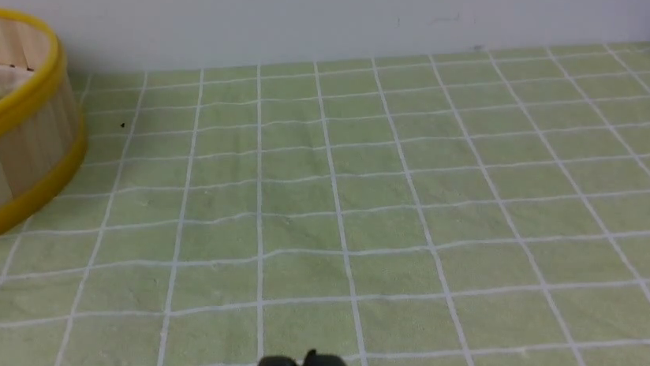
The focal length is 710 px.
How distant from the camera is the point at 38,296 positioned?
36.6 centimetres

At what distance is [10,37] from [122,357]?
0.316 meters

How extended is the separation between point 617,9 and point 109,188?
430mm

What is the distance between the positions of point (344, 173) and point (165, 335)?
0.174m

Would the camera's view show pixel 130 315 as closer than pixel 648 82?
Yes

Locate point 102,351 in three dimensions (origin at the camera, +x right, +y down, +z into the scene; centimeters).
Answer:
(-10.6, 8.0, 33.2)

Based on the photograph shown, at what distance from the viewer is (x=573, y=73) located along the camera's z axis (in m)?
0.585

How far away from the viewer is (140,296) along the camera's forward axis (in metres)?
0.366

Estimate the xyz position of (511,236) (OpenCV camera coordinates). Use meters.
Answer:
(0.103, 0.030, 0.402)

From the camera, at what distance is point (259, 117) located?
53.9 cm

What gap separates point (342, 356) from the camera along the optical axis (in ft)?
1.069

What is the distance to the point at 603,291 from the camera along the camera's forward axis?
0.361 meters

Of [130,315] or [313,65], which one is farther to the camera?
[313,65]

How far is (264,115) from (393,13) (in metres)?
0.148

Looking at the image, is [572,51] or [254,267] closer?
[254,267]

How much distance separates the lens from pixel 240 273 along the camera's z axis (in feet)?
1.246

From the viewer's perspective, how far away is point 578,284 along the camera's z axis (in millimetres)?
366

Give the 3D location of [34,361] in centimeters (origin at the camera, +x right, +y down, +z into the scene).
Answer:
(-13.8, 8.5, 32.7)

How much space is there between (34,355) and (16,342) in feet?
0.049

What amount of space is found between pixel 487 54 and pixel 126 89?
0.303 metres

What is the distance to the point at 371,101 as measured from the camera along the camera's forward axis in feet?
1.819
